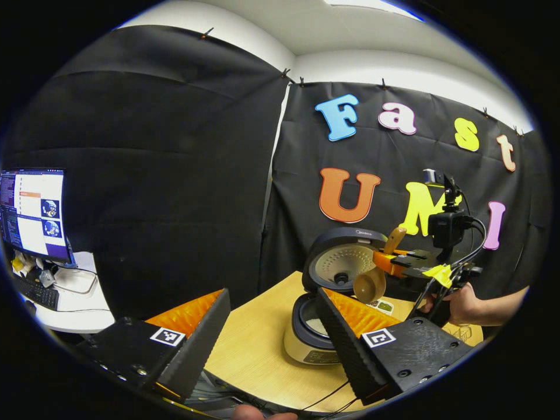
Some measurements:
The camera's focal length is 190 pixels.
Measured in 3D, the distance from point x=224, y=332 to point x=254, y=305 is 16.9 cm.
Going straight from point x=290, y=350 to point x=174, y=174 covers 74.7 cm.
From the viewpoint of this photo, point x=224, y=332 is 38.5 cm away.
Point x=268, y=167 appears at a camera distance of 102.1 cm.
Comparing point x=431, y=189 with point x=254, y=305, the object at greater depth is point x=431, y=189.
